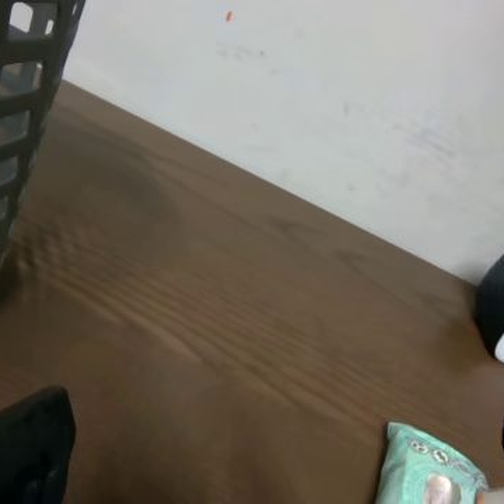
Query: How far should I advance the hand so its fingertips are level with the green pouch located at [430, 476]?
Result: The fingertips would come level with the green pouch located at [430, 476] after a forward move of 0.123 m.
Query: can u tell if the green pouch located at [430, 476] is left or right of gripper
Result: Relative to my fingers, the green pouch located at [430, 476] is on my right.
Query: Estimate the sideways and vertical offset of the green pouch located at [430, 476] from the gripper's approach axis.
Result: The in-plane displacement from the gripper axis to the green pouch located at [430, 476] amounts to 0.091 m to the right and 0.179 m down.
